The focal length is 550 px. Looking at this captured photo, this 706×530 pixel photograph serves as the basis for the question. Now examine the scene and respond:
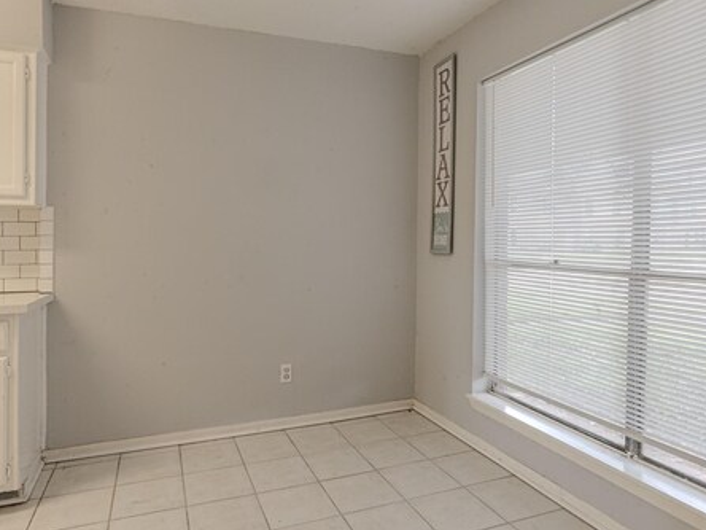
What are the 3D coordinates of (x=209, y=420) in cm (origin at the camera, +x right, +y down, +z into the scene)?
(-86, 94, 339)

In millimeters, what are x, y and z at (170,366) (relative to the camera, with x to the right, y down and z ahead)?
(-1057, 601, 3327)

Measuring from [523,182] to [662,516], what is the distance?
1.61 meters

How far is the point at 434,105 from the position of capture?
11.7 ft

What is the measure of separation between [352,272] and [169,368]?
1254mm

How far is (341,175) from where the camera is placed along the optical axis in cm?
364

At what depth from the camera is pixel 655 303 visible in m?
1.96

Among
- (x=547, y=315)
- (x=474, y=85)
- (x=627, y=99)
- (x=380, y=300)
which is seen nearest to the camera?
(x=627, y=99)

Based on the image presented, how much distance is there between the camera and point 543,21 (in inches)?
101

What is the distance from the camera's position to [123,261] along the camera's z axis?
10.6 feet

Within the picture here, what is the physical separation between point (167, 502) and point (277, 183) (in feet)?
6.16

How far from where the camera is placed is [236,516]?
7.91ft

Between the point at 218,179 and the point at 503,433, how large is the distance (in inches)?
86.0

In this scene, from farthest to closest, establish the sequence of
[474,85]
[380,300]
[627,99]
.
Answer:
[380,300] → [474,85] → [627,99]

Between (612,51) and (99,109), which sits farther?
(99,109)

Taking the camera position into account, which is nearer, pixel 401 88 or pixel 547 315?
pixel 547 315

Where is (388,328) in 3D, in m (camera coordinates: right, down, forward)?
(0.25, 0.44, 3.77)

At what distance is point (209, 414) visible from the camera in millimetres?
3389

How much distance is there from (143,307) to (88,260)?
0.38 m

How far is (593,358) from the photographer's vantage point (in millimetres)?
2248

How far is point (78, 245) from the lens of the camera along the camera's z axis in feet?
10.4

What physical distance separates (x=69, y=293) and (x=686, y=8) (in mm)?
3179

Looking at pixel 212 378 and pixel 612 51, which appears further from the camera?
pixel 212 378
